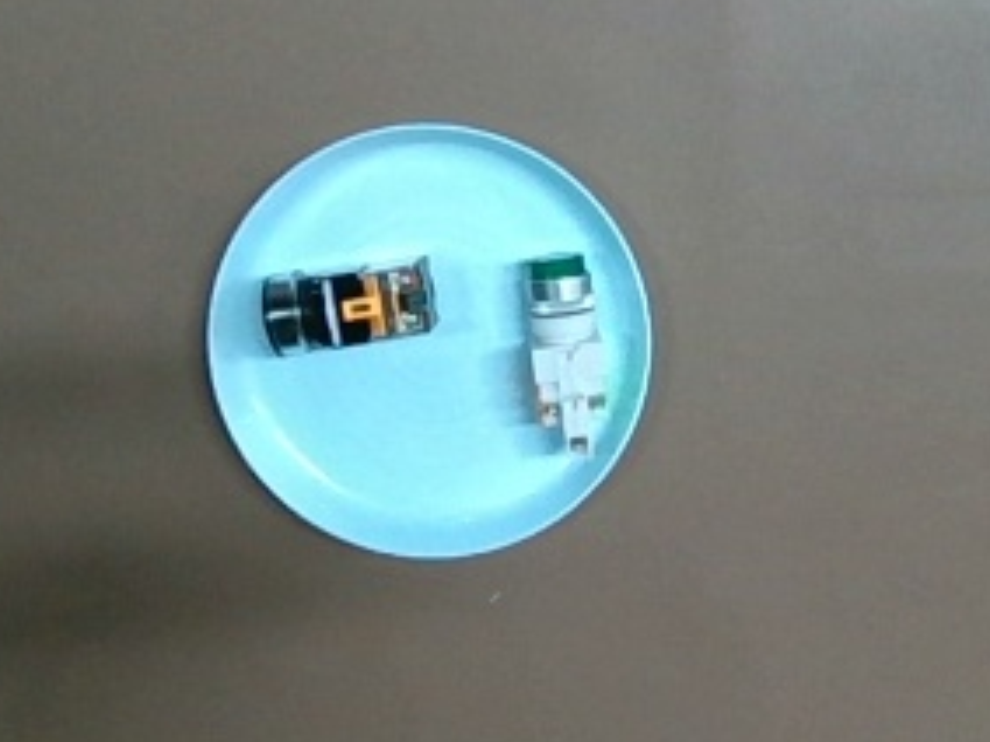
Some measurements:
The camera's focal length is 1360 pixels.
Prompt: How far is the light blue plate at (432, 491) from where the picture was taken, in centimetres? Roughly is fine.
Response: It's about 59 centimetres away.

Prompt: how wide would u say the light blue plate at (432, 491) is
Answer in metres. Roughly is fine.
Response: I'd put it at 0.19 metres.

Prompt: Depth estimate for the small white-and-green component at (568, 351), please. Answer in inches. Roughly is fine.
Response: Depth: 22 inches.

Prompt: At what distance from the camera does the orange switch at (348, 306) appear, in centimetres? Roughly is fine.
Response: Close to 55 centimetres.

